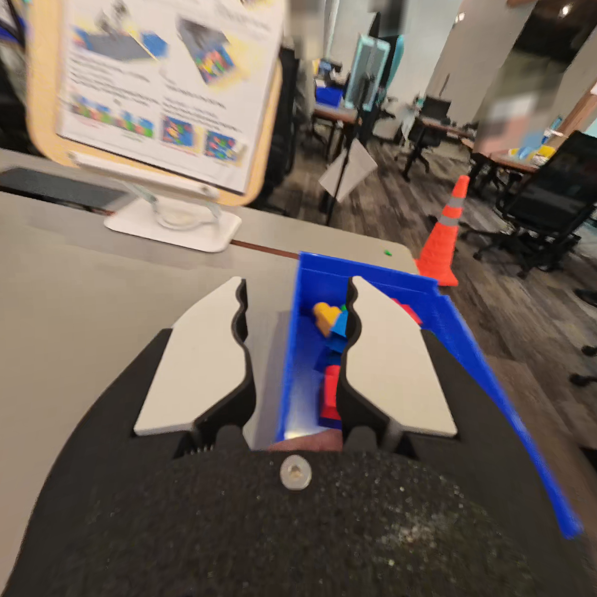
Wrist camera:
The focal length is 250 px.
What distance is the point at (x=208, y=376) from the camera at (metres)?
0.073
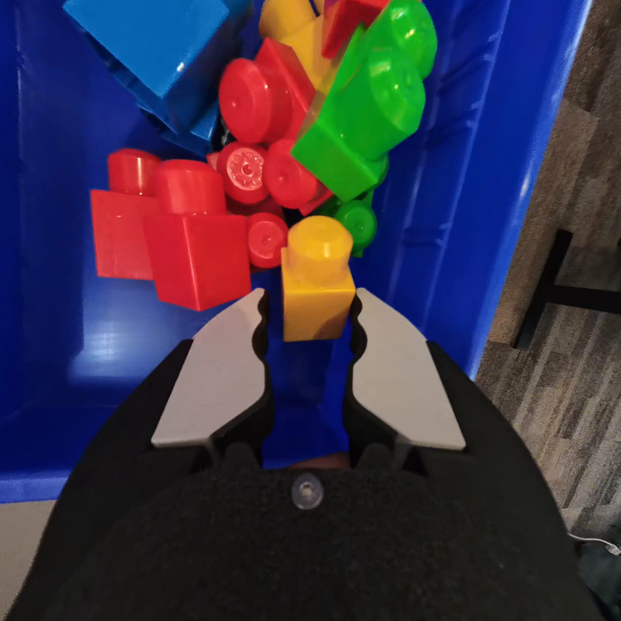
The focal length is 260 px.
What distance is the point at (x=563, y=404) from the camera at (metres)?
1.447
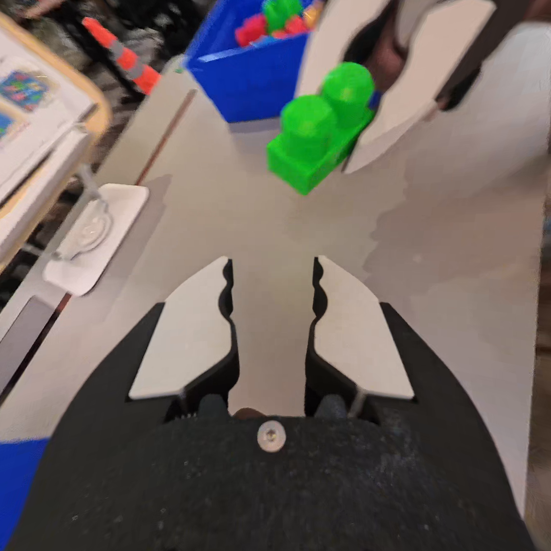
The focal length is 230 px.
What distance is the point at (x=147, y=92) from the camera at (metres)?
1.574
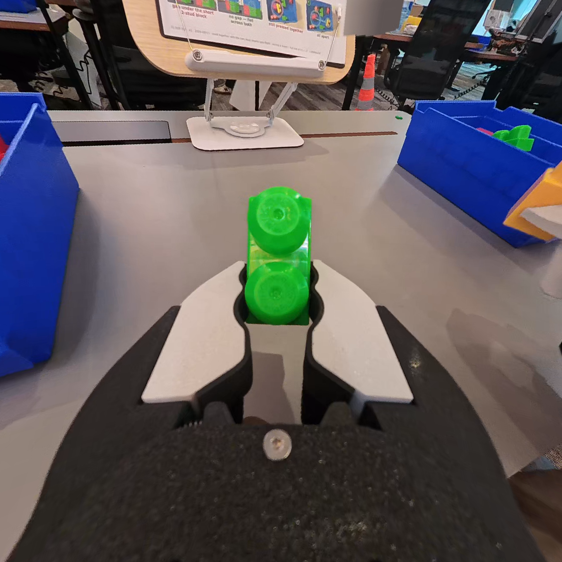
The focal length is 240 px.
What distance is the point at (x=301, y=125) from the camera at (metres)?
0.567
